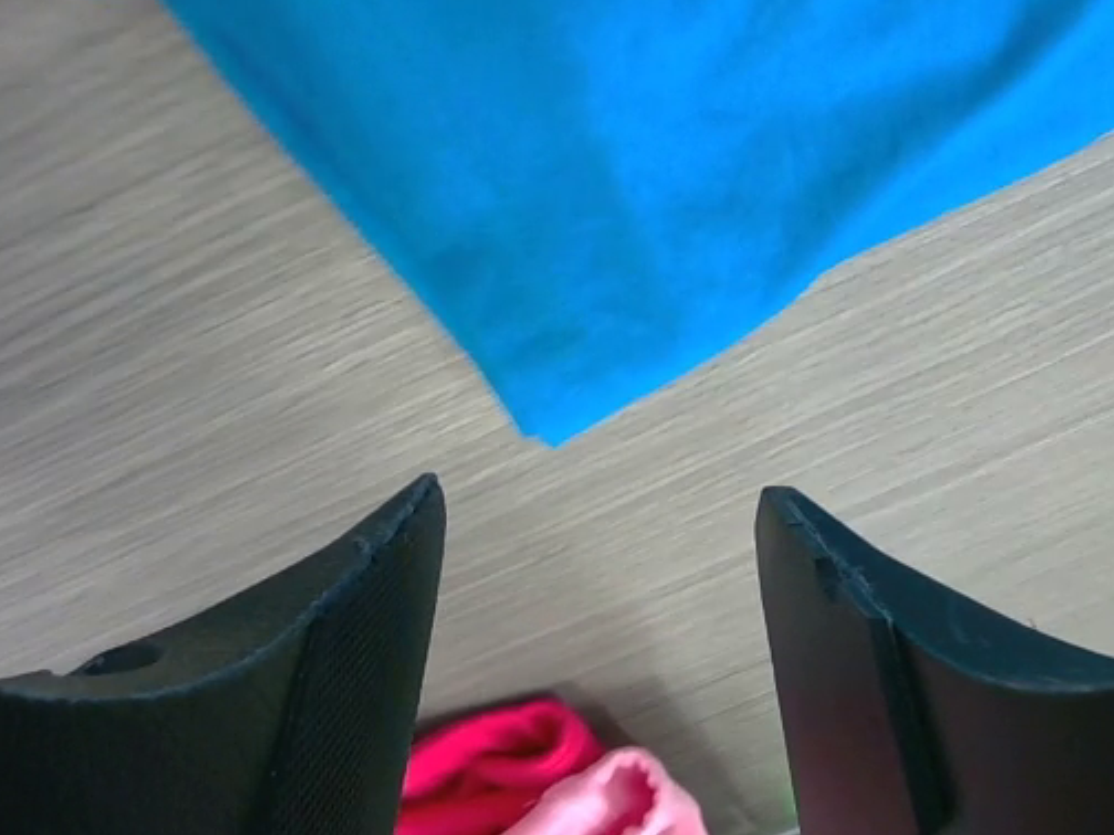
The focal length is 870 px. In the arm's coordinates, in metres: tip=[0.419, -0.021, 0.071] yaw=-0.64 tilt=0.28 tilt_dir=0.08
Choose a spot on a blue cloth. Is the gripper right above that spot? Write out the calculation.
Blue cloth: pixel (615, 93)
Spot straight below the gripper: (553, 308)
Error right in the image: about 0.014 m
Error up in the image: about 0.048 m
Image right, in the arm's axes = (cos(yaw), sin(yaw)) = (cos(-0.64), sin(-0.64)) = (0.802, -0.597)
Image up, in the arm's axes = (-sin(yaw), cos(yaw)) = (0.597, 0.802)
Move = error right * image right + error up * image up = 0.014 * (0.802, -0.597) + 0.048 * (0.597, 0.802) = (0.040, 0.030) m
Target = tip + move = (0.419, -0.021) + (0.040, 0.030) = (0.459, 0.009) m
Distance to move = sqrt(0.040^2 + 0.030^2) = 0.050 m
Lined up (within 0.02 m)? 0.050 >= 0.02, so no
